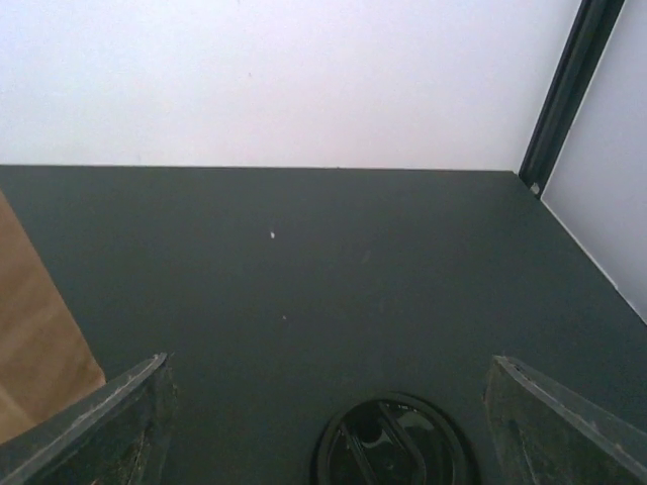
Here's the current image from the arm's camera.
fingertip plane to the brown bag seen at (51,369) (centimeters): 8
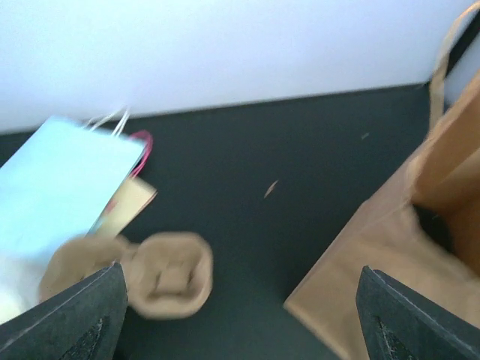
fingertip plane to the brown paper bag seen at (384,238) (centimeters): 11
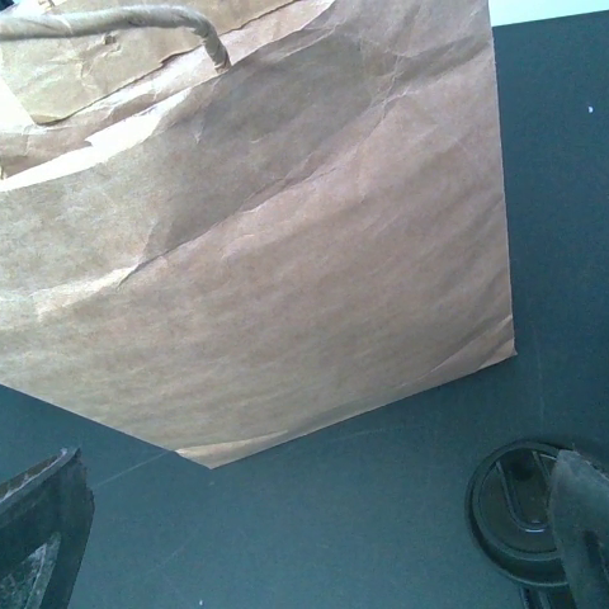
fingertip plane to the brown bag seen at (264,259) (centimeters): 11
